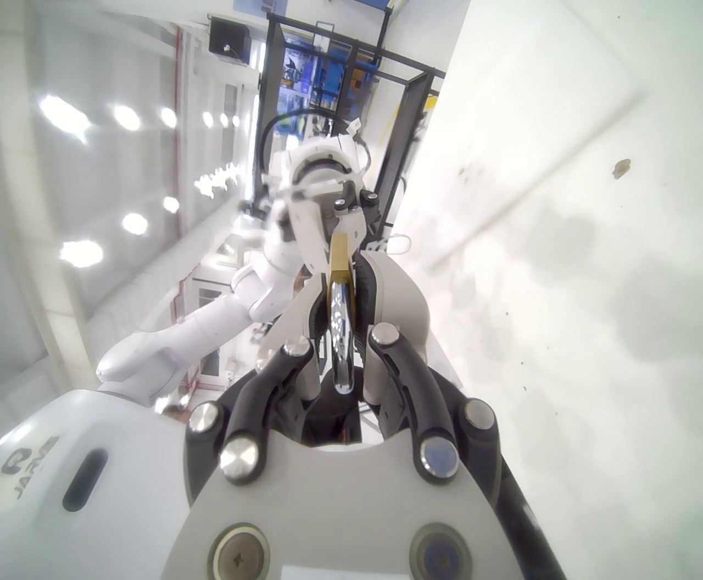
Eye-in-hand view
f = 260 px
Q1. Less than 0.7 metres from the camera: is that where the spot at pixel (474, 141) is? (yes/no)
A1. yes

Q2. Depth reading at the spot at pixel (387, 43)?
A2. 4.14 metres

Q3. For my depth test, please say which of the spot at pixel (168, 75) and the spot at pixel (208, 235) is the farther object.
A3. the spot at pixel (208, 235)

Q4. what is distance of the spot at pixel (446, 30) to the camera
A4. 2.04 metres

Q5. Need depth of the spot at pixel (174, 263) from the camera.
A5. 4.97 metres

Q6. Distance, the spot at pixel (174, 263) to the spot at pixel (579, 408)?
A6. 5.87 metres

Q7. Find out if the spot at pixel (579, 408) is farther than 0.1 metres from the camera
(yes/no)
A7. yes

